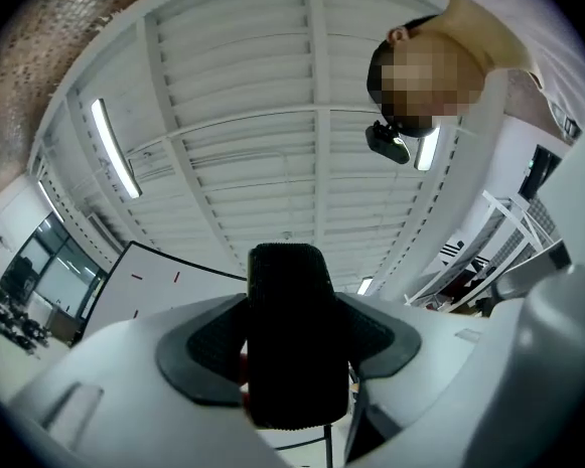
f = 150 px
1. How much distance separates the camera from the spot at x=159, y=207? Round it.
Roughly 1.9 m from the viewpoint.
2. How much is the distance from the spot at x=315, y=239 to the spot at x=350, y=131? Round it.
They're about 1.5 m apart.
3. What distance separates the spot at x=175, y=108 from the spot at x=399, y=186? Round it.
They're about 2.9 m apart.
4. does the spot at x=350, y=131 sit closer to the lens than the spot at x=399, y=186 does
yes
5. If you stretched a string from the spot at x=191, y=168 straight to the spot at x=417, y=235, how long would it be? Round it.
I get 3.9 m.
6. Please identify which of the spot at x=175, y=108 and the spot at x=315, y=239 is nearest the camera.
The spot at x=175, y=108, I think.
